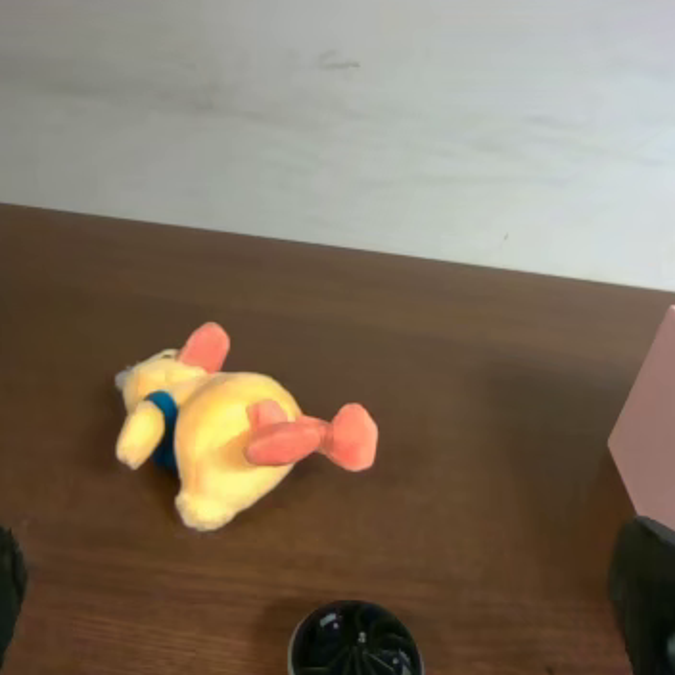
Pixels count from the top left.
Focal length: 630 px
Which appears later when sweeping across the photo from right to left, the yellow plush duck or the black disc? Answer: the yellow plush duck
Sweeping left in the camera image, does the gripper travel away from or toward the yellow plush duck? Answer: toward
